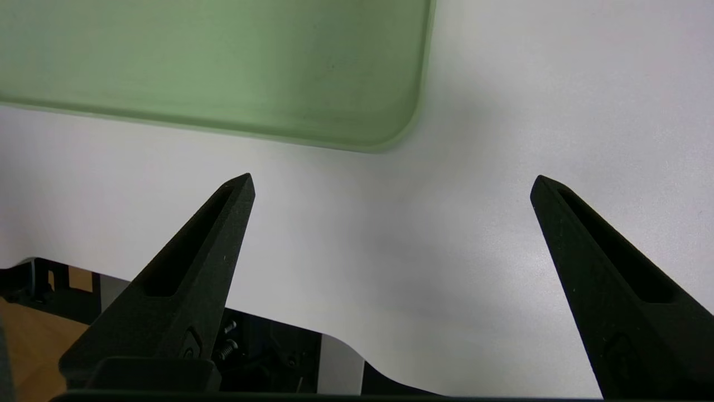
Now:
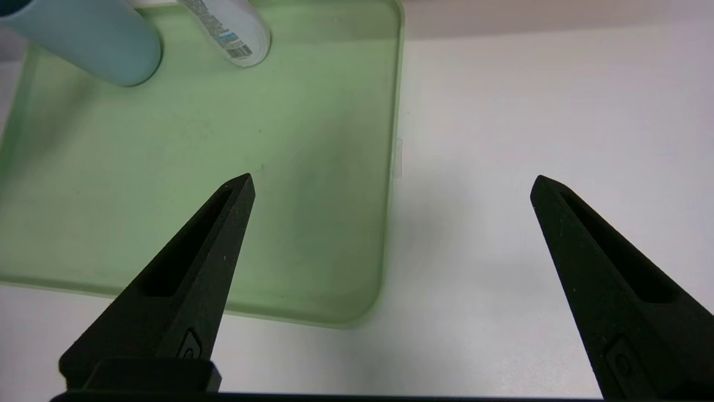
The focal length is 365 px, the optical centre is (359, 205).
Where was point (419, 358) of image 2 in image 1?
[453, 186]
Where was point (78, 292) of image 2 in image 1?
[89, 113]
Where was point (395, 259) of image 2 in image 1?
[435, 73]
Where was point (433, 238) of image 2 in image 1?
[485, 46]
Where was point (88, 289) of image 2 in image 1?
[98, 110]
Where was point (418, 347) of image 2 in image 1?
[453, 174]
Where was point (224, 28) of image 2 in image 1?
out of view
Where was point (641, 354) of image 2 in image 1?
on the gripper
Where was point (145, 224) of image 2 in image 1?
[141, 33]
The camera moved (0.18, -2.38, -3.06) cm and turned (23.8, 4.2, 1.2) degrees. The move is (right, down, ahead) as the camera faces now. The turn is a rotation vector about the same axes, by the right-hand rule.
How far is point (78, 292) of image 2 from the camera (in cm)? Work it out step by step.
Same point in image 1: (89, 113)
Lens distortion: small
Without the rotation = (89, 113) rotated by (-23.8, -4.2, -1.2) degrees = (49, 273)
Disparity in x = 49 - 78 = -29 px
Pixels from centre = 49 - 359 = -310 px
Depth = (focal length * move right - pixels from centre * move ahead) / disparity = (365 * 0.18 - (-310) * (-3.06)) / (-29) = (65.7 - 948.6) / (-29) = -882.9 / (-29) = 30.4 cm
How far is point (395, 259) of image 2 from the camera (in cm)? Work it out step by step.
Same point in image 1: (435, 73)
Lens distortion: small
Without the rotation = (435, 73) rotated by (-23.8, -4.2, -1.2) degrees = (403, 229)
Disparity in y = 229 - 259 = -30 px
Pixels from centre = 229 - 205 = 24 px
Depth = (focal length * move down - pixels from centre * move ahead) / disparity = (365 * (-2.38) - 24 * (-3.06)) / (-30) = (-868.7 - (-73.44)) / (-30) = -795.26 / (-30) = 26.5 cm
